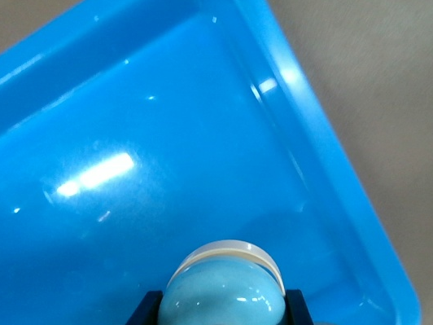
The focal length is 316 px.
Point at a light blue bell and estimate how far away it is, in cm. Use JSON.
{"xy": [224, 318], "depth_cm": 11.9}
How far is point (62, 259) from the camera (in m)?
0.21
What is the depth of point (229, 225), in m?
0.21
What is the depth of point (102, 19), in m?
0.16
